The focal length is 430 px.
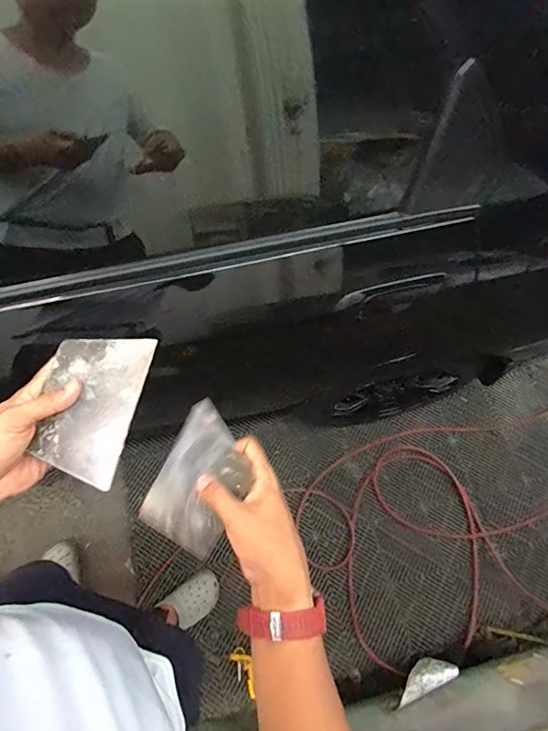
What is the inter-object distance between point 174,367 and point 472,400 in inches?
47.67

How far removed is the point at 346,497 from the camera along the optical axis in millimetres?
1544

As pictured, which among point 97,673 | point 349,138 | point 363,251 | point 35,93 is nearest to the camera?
point 97,673

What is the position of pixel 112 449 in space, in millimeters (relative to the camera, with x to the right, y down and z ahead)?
(-148, 78, 387)

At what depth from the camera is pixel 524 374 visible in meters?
1.732

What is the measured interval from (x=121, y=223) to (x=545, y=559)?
176.0 cm

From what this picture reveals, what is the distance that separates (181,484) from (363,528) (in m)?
1.226

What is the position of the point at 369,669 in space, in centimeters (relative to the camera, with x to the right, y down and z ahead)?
(29.2, 94.6, 135.8)

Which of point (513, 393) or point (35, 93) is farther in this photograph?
point (513, 393)

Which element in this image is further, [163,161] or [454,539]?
[454,539]

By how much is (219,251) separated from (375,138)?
0.981 meters

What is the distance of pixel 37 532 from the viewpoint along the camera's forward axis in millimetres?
1423

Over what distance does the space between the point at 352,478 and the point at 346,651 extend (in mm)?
539

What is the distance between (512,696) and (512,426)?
93.9cm

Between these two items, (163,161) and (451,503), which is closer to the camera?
(163,161)

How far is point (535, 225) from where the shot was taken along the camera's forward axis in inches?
41.60

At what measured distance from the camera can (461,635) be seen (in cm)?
141.2

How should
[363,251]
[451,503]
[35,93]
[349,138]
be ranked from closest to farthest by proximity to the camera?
[35,93], [363,251], [349,138], [451,503]

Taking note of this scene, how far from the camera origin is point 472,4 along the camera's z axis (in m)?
1.141

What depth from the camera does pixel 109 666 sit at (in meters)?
0.396

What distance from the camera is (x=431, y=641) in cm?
140.1

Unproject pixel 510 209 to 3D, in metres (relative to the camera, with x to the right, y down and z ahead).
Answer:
(0.552, -0.365, 1.073)

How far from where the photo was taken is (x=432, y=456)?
165.7cm
